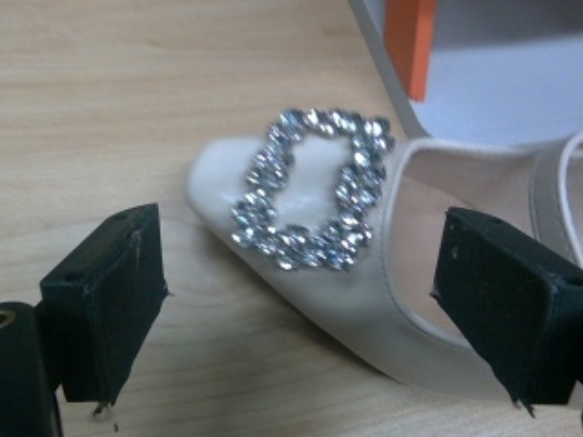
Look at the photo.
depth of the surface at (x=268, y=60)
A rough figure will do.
20 cm.
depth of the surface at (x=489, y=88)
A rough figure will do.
20 cm.
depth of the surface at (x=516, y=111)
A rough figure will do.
19 cm.
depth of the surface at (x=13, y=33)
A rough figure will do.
19 cm.
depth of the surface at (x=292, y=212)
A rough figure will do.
12 cm.
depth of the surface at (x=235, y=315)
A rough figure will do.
14 cm.
